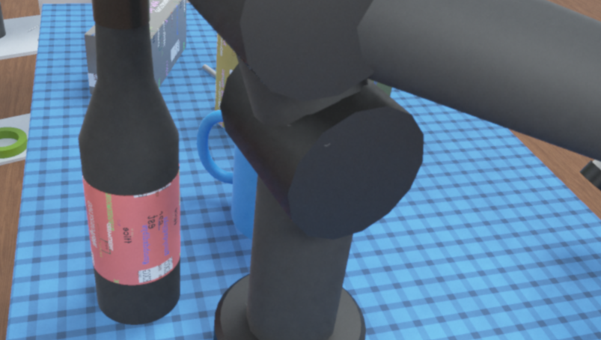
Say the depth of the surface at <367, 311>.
The depth is 46.8 centimeters.
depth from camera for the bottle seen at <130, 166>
I'd say 35.7 centimeters.
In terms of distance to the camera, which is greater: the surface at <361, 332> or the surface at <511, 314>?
That would be the surface at <511, 314>.
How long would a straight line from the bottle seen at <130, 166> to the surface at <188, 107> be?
33.4 centimeters
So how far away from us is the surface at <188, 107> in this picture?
It's about 68.3 centimeters away.
